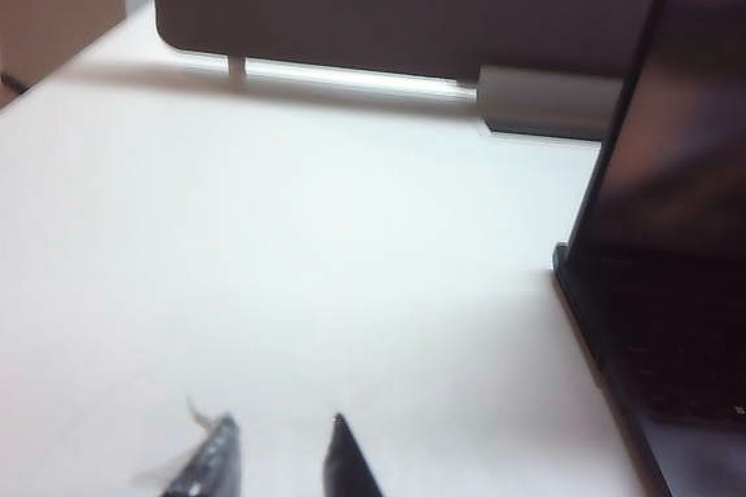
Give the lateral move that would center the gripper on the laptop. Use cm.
right 21.8
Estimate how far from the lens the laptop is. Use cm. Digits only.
40.8
